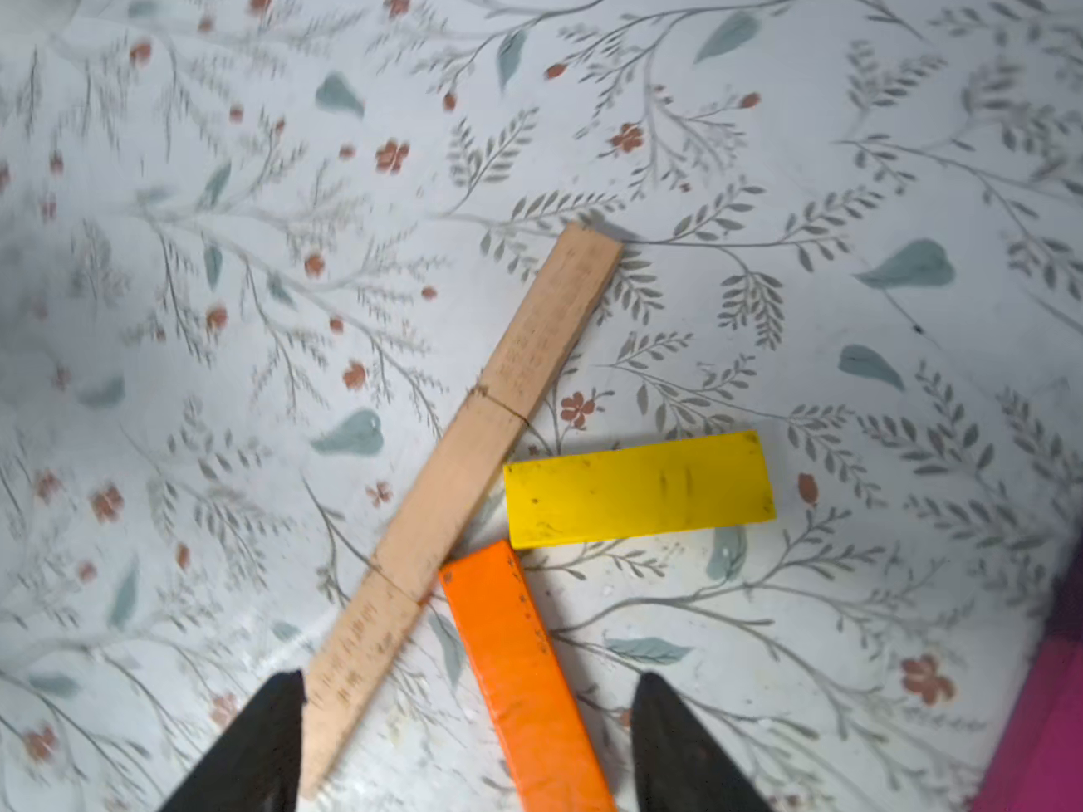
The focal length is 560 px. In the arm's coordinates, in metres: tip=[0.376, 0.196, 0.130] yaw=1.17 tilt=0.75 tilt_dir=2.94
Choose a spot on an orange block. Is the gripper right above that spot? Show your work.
Orange block: at (523, 690)
Going straight down, the gripper lands at: (528, 627)
Offset right in the image: about -0.002 m
Offset up in the image: about -0.019 m
Image right, in the arm's axes = (cos(yaw), sin(yaw)) = (cos(1.17), sin(1.17)) = (0.390, 0.921)
Image up, in the arm's axes = (-sin(yaw), cos(yaw)) = (-0.921, 0.390)
Move = offset right * image right + offset up * image up = -0.002 * (0.390, 0.921) + (-0.019) * (-0.921, 0.390) = (0.017, -0.009) m
New position = tip + move = (0.376, 0.196) + (0.017, -0.009) = (0.393, 0.187) m
Distance to move = sqrt(0.017^2 + (-0.009)^2) = 0.019 m
Lined up (within 0.02 m)? 0.019 < 0.02, so yes
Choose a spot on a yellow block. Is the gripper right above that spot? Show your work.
Yellow block: at (639, 488)
Going straight down, the gripper lands at: (528, 627)
Offset right in the image: about 0.040 m
Offset up in the image: about 0.045 m
Image right, in the arm's axes = (cos(yaw), sin(yaw)) = (cos(1.17), sin(1.17)) = (0.390, 0.921)
Image up, in the arm's axes = (-sin(yaw), cos(yaw)) = (-0.921, 0.390)
Move = offset right * image right + offset up * image up = 0.040 * (0.390, 0.921) + 0.045 * (-0.921, 0.390) = (-0.026, 0.054) m
New position = tip + move = (0.376, 0.196) + (-0.026, 0.054) = (0.350, 0.250) m
Distance to move = sqrt((-0.026)^2 + 0.054^2) = 0.060 m
Lined up (within 0.02 m)? 0.060 >= 0.02, so no
